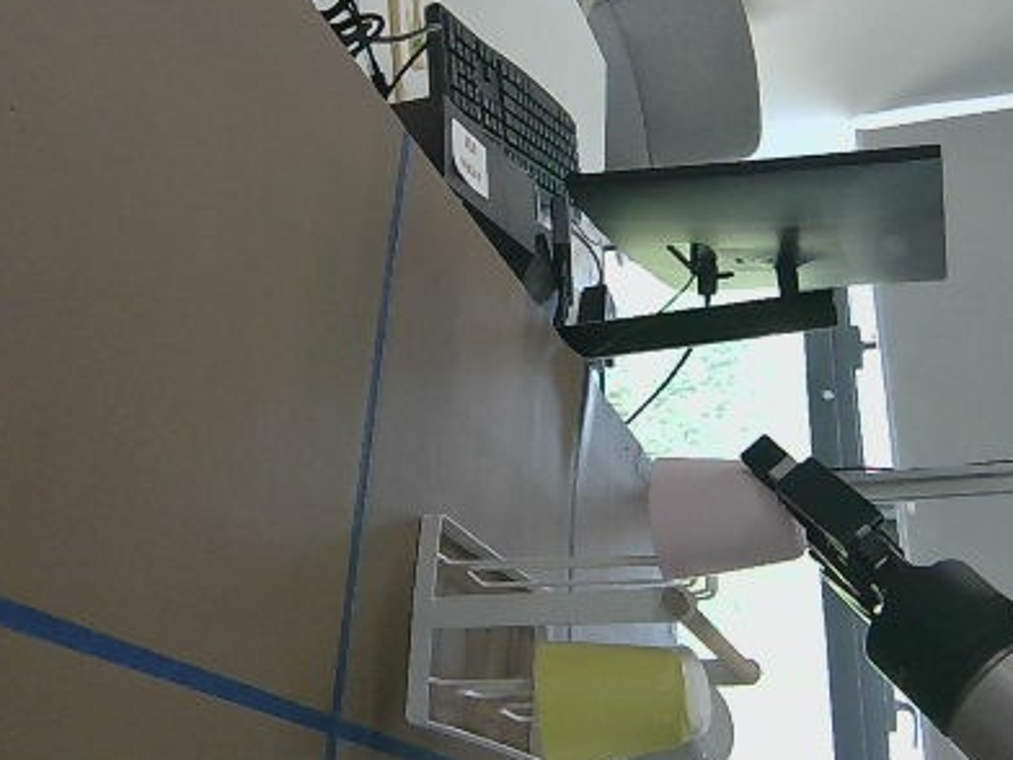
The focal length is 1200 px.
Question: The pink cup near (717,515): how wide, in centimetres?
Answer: 8.4 centimetres

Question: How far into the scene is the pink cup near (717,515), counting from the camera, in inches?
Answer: 30.9 inches

